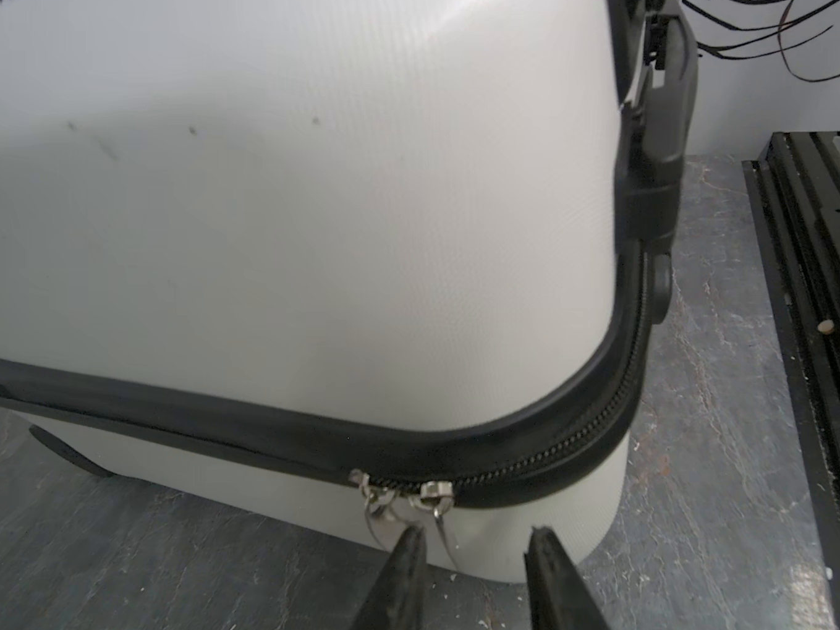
<question>Forward distance along the gripper's axis, fingertips to the shut zipper at x=532, y=459, in centimetres?</question>
<answer>1.8 cm</answer>
<question>how far to strafe and how far to raise or lower to aim at the shut zipper at x=532, y=459
(in centimetres)</question>
<answer>1.3 cm to the right, then 1.2 cm up</answer>
<question>Robot, how far are your fingertips from the suitcase at x=276, y=208, in centimetres?</question>
<answer>8.2 cm</answer>
